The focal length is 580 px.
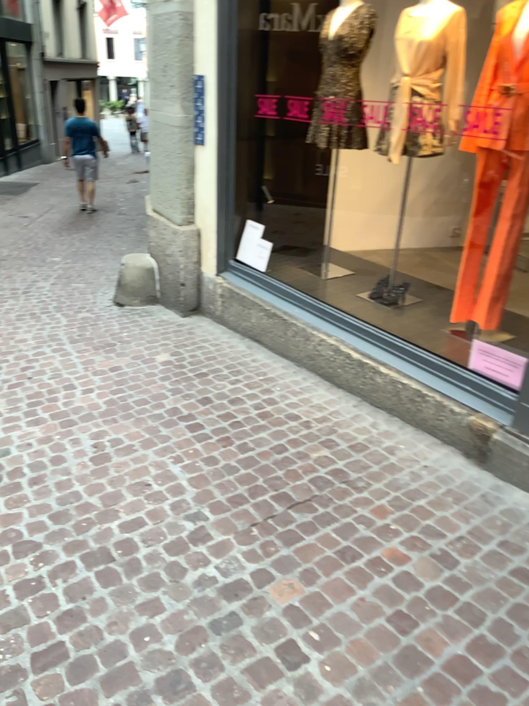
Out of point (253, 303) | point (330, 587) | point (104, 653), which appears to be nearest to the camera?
point (104, 653)

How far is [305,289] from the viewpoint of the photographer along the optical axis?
404cm

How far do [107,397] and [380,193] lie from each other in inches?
113

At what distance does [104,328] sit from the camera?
443 cm

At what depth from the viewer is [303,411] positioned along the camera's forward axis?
3213 millimetres

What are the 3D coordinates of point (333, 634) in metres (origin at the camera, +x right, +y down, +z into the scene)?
(0.22, 0.92, 1.85)

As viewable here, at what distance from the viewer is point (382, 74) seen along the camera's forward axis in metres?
4.47

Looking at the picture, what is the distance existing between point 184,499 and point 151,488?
0.57 feet

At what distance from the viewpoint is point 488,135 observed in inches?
110

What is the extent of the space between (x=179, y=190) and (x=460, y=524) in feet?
10.6

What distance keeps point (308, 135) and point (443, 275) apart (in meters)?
1.55

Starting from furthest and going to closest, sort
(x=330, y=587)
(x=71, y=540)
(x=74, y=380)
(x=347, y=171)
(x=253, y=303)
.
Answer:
(x=347, y=171)
(x=253, y=303)
(x=74, y=380)
(x=71, y=540)
(x=330, y=587)

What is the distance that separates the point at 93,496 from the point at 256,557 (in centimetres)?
80

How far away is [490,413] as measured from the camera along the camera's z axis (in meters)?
2.68

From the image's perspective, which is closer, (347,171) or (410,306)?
(410,306)

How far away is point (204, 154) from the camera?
13.7ft

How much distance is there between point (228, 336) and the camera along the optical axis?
13.9 feet

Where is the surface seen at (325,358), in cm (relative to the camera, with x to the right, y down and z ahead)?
(37, 8, 352)

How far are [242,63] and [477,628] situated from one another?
3.64m

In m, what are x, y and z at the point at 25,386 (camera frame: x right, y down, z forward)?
(-1.44, 0.25, 3.52)

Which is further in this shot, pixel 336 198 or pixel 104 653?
pixel 336 198

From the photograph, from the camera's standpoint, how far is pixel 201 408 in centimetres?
327

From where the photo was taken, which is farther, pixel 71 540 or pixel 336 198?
pixel 336 198
